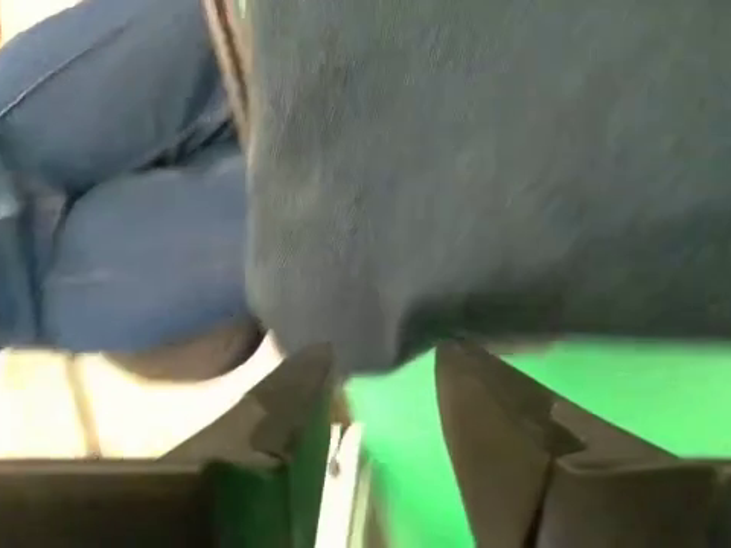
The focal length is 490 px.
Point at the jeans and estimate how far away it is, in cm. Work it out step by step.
Location: (57, 169)
Edge pixels: (17, 36), (108, 350)
Size in the image = sqrt((108 - 17)^2 + (350 - 36)^2) = 327 px
Real size ≈ 38.5 cm
Distance from the camera = focal length * real size / size in the image = 490 * 38.5 / 327 = 57.7 cm
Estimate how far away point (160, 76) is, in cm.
54.8
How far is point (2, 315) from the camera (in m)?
0.580
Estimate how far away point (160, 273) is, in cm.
53.9
